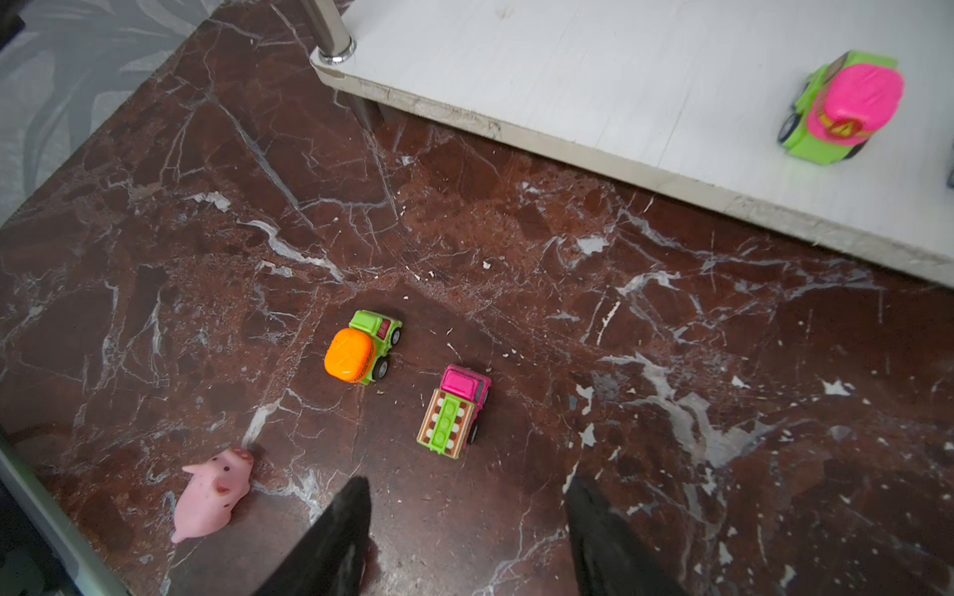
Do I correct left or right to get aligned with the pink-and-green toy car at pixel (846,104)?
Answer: Right
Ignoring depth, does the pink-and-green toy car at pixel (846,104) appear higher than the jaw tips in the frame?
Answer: Yep
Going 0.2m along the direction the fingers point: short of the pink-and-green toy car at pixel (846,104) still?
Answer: Nope
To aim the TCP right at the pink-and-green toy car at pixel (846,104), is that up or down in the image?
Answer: Up
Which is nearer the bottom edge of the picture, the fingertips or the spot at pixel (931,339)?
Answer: The fingertips
